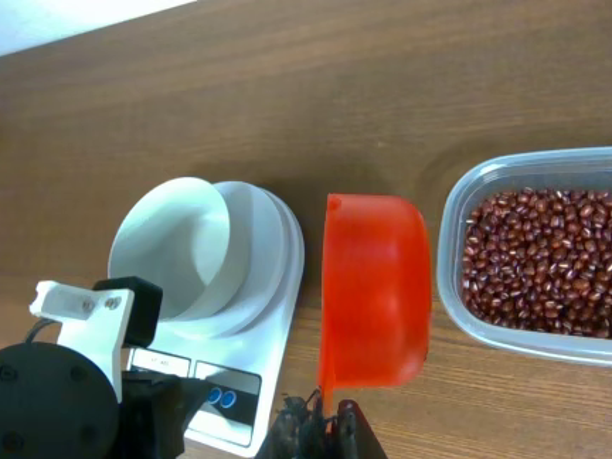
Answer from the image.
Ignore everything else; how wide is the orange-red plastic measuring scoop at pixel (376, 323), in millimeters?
Looks like 24 mm.
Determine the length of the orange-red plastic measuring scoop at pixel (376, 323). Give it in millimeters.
Estimated 42 mm.
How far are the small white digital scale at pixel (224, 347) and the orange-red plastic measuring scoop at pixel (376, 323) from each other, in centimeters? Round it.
Roughly 31 cm in a straight line.
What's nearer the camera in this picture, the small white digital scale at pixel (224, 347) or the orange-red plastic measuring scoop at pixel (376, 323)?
The orange-red plastic measuring scoop sits closer.
